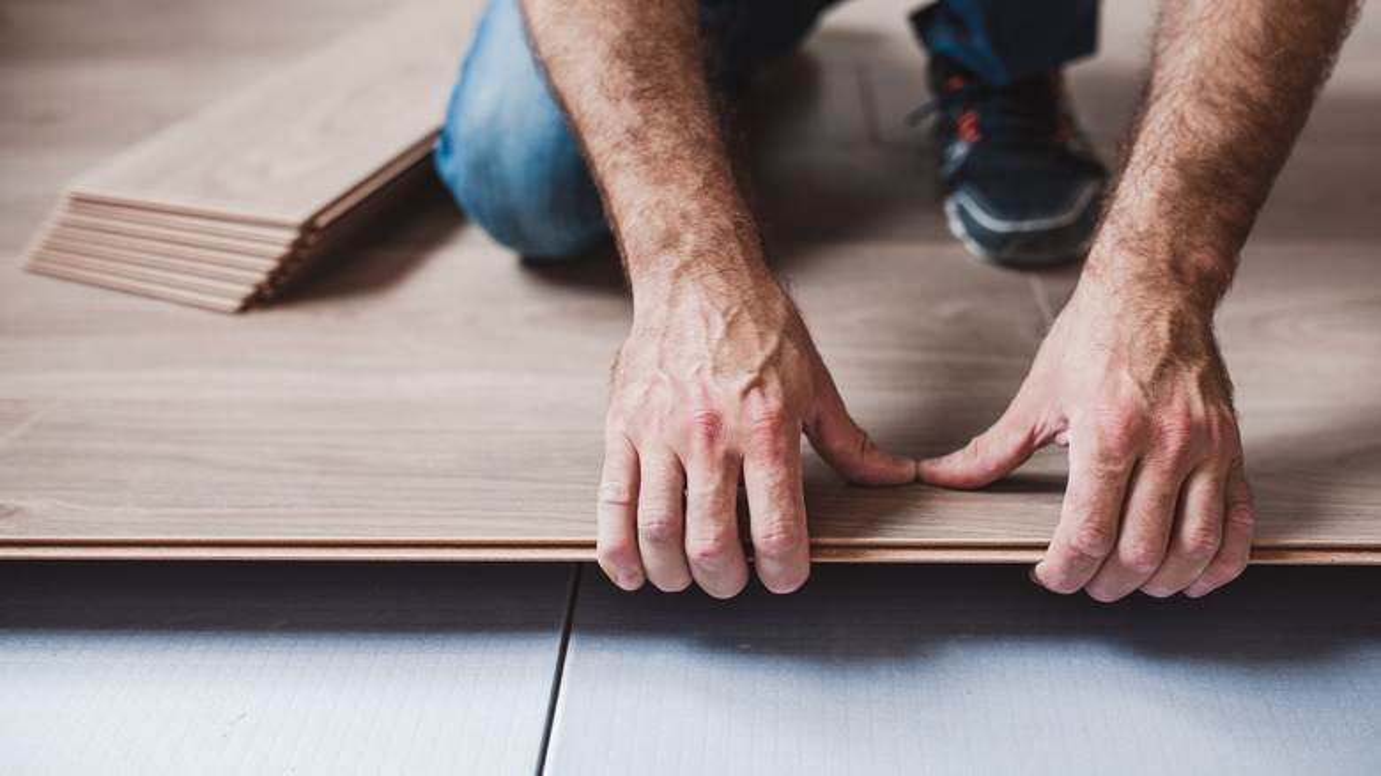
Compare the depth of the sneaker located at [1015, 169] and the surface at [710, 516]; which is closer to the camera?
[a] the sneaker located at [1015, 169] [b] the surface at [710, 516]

b

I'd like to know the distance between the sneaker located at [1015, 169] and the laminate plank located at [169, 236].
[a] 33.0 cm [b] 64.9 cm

b

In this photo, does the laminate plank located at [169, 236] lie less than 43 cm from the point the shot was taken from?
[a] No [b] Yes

a

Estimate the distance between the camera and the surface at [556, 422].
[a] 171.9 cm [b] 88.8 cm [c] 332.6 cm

b

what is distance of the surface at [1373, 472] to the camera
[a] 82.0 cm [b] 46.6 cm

a

